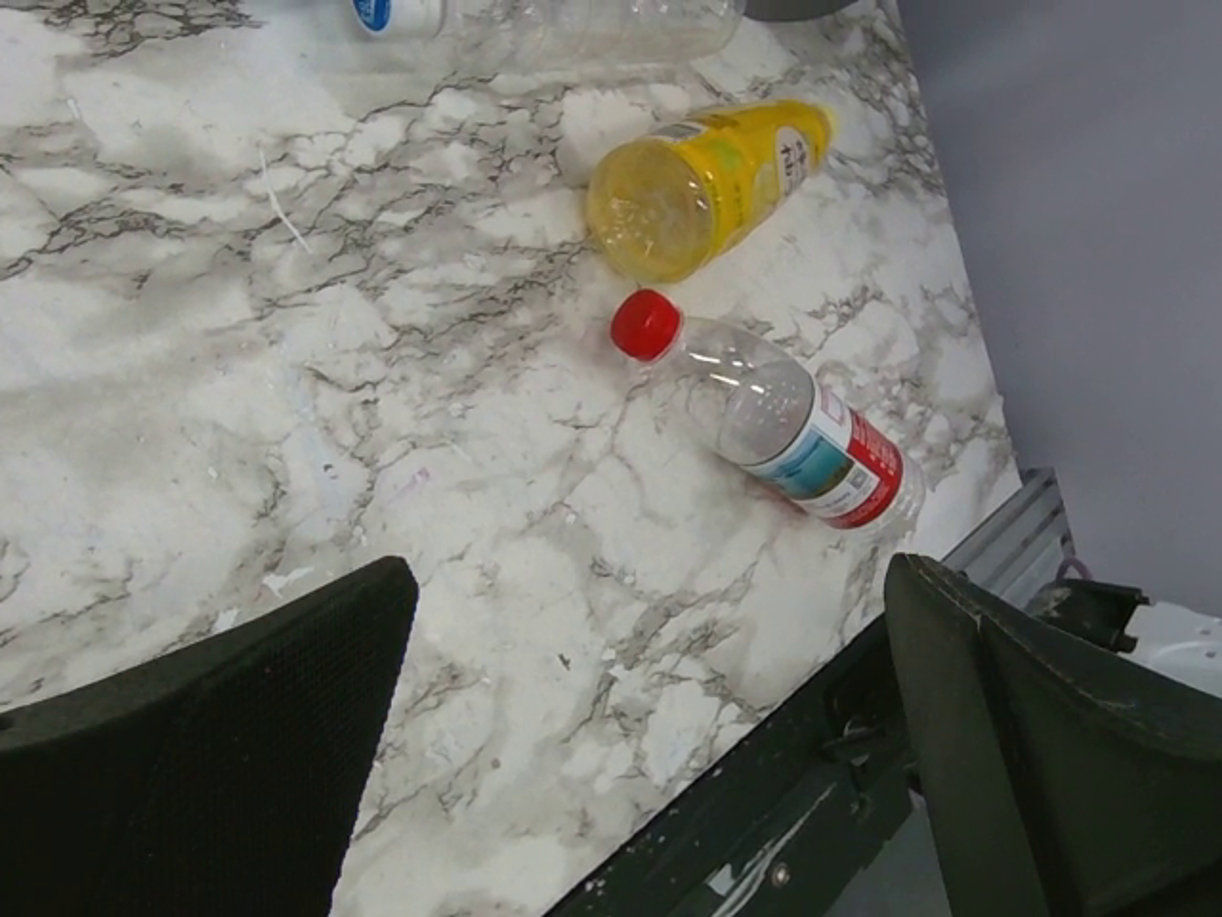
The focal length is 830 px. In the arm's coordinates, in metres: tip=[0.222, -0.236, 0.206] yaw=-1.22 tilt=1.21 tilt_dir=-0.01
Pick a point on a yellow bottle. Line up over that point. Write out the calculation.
Yellow bottle: pixel (688, 186)
Spot straight below the gripper: (268, 599)
Gap right in the picture ≈ 0.141 m
Gap up in the picture ≈ 0.187 m
Picture right, in the arm's axes = (cos(yaw), sin(yaw)) = (cos(-1.22), sin(-1.22)) = (0.344, -0.939)
Picture up, in the arm's axes = (-sin(yaw), cos(yaw)) = (0.939, 0.344)
Move = gap right × picture right + gap up × picture up = 0.141 × (0.344, -0.939) + 0.187 × (0.939, 0.344) = (0.224, -0.068) m
New position = tip + move = (0.222, -0.236) + (0.224, -0.068) = (0.446, -0.304) m
Length of the move = √(0.224² + (-0.068)²) = 0.234 m
Lined up before the move (within 0.02 m)? 0.234 ≥ 0.02, so no
